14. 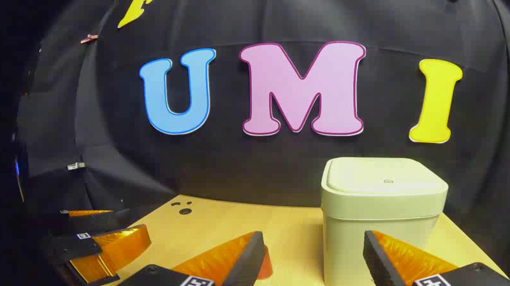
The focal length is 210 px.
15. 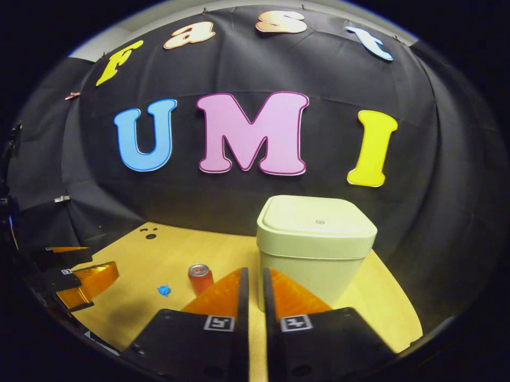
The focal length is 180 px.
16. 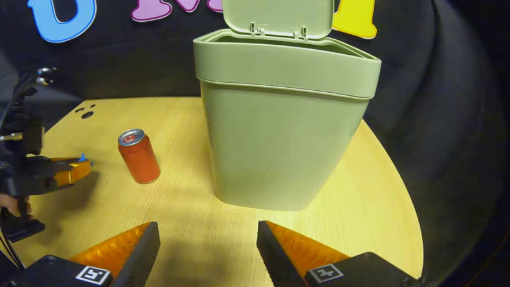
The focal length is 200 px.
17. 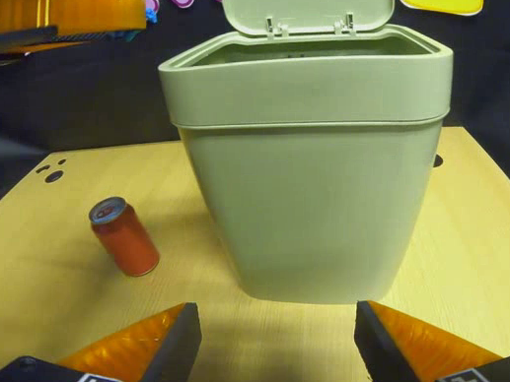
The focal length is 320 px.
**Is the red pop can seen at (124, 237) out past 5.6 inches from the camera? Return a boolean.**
true

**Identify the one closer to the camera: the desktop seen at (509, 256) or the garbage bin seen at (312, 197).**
the garbage bin

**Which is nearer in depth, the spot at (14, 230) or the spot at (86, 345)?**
the spot at (86, 345)

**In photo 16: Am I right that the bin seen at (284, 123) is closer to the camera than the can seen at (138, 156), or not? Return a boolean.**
true

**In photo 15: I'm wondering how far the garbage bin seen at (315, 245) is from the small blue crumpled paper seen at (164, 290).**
17.4 inches

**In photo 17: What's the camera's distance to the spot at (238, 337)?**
11.6 inches

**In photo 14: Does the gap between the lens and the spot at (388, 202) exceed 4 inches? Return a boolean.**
true

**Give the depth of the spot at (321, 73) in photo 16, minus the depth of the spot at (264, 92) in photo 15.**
-11.3 inches

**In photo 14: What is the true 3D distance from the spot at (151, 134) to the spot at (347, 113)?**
26.8 inches

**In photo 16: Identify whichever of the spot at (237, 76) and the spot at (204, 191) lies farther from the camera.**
the spot at (204, 191)

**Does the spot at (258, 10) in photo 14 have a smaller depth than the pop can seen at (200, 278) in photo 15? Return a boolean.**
false

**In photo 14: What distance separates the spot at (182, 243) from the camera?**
21.4 inches

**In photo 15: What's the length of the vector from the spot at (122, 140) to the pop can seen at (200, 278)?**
24.1 inches

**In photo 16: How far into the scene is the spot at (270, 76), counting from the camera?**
6.5 inches

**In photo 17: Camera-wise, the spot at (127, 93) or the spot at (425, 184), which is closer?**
the spot at (425, 184)

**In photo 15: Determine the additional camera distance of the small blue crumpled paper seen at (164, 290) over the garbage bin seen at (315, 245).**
5.9 inches

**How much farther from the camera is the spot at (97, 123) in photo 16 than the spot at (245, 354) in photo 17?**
9.0 inches

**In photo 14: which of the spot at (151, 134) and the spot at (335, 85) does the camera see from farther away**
the spot at (151, 134)

